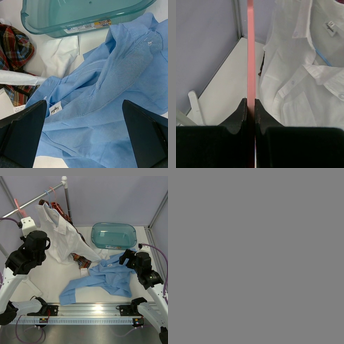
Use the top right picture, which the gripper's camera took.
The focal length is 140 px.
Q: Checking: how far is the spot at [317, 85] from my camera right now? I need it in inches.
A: Approx. 12.8 inches.
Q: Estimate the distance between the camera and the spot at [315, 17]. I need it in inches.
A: Approx. 11.0 inches.
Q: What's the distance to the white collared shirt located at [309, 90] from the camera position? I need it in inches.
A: Approx. 13.9 inches.
